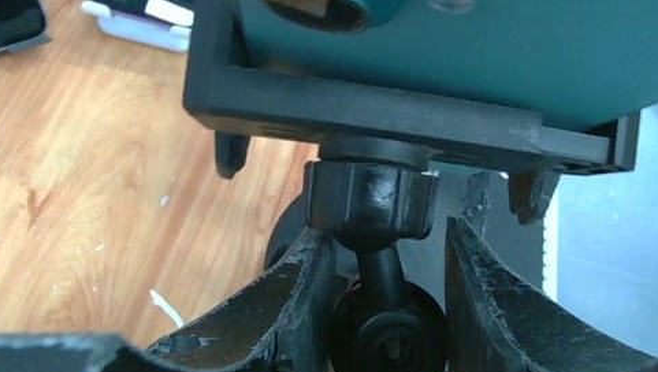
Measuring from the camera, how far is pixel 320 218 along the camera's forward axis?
0.125 meters

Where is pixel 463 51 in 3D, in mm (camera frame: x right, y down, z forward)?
(21, -21, 89)

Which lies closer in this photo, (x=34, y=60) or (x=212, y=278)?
(x=212, y=278)

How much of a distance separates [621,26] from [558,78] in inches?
0.79

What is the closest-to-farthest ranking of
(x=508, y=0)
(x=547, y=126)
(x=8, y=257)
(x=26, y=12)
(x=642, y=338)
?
(x=508, y=0)
(x=547, y=126)
(x=8, y=257)
(x=26, y=12)
(x=642, y=338)

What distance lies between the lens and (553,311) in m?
0.086

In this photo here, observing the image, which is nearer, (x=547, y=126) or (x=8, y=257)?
(x=547, y=126)

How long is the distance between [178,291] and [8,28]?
193 millimetres

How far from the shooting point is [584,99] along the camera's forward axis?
0.311ft

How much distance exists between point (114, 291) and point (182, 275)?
0.038 meters

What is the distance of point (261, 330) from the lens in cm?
8.1

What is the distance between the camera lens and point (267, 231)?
0.400 m

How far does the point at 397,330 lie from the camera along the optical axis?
0.121 m

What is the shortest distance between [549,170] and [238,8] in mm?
72

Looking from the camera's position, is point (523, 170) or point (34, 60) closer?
point (523, 170)

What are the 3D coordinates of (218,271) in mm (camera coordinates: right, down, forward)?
(-67, 52, 379)

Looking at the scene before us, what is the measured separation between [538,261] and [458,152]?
362 mm

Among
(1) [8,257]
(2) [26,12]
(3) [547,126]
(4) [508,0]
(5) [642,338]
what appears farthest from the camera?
(5) [642,338]

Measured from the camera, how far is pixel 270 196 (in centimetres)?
41.1

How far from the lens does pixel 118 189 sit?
0.384 m

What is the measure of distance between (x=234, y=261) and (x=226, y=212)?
3.4cm

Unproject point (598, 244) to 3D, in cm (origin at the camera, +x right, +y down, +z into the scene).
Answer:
(22.5, 4.9, 47.4)

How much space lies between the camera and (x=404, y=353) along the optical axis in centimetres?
12.3
